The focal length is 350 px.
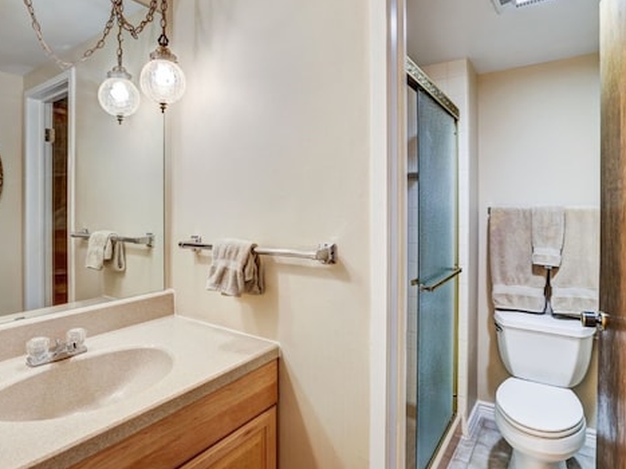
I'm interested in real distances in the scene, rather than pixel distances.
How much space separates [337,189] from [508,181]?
167cm

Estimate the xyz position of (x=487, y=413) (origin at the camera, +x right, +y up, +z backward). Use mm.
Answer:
(1145, -1170, -2348)

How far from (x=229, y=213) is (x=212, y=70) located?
0.59 metres

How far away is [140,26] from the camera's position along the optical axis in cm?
142

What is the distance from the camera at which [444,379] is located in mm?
1916

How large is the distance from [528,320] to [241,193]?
5.88 feet

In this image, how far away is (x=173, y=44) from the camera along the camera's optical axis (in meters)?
1.51

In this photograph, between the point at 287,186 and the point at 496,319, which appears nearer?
the point at 287,186

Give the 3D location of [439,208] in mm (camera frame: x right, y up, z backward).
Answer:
(635, 135, -1752)

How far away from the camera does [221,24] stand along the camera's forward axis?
1.34 metres

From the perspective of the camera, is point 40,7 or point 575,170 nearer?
point 40,7

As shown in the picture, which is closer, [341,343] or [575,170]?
[341,343]

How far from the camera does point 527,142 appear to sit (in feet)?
7.17

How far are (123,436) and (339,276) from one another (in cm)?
67

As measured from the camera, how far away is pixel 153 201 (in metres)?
1.55

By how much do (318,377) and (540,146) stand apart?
199cm

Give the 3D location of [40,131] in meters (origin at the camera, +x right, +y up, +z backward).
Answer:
(-0.97, 0.37, -1.22)

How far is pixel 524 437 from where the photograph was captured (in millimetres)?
1570

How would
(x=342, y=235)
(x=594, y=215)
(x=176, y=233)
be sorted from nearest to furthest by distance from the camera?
(x=342, y=235)
(x=176, y=233)
(x=594, y=215)

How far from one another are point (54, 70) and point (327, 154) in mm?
1051

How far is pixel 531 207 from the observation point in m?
2.13

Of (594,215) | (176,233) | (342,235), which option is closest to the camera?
(342,235)

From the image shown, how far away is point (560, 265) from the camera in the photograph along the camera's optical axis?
2029 mm
